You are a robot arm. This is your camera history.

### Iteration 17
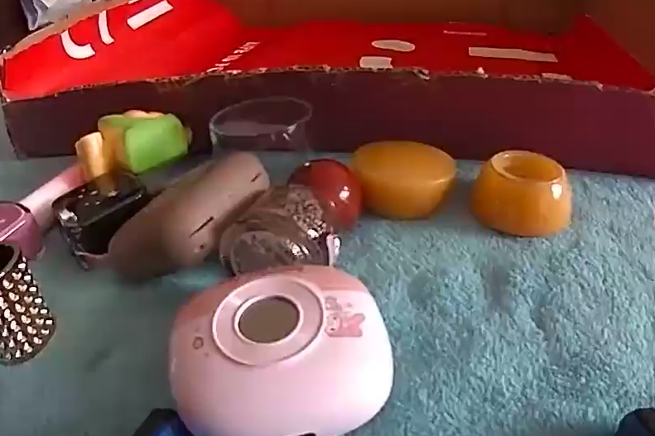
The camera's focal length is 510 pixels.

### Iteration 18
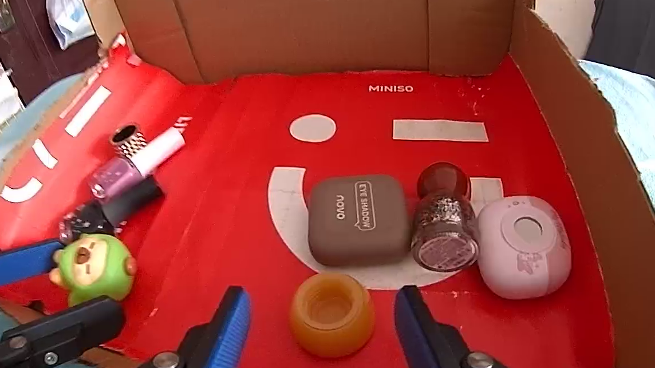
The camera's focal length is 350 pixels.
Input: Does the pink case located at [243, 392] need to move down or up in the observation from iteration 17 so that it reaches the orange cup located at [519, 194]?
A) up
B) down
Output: A
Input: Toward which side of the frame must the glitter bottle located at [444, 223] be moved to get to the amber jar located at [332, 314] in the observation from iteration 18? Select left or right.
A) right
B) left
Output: B
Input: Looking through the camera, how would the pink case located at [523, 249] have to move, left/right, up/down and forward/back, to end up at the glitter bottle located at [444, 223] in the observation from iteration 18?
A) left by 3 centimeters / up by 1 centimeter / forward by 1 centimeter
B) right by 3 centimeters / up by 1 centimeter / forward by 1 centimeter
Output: A
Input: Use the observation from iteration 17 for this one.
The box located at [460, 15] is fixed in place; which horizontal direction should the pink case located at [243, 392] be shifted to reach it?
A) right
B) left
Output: A
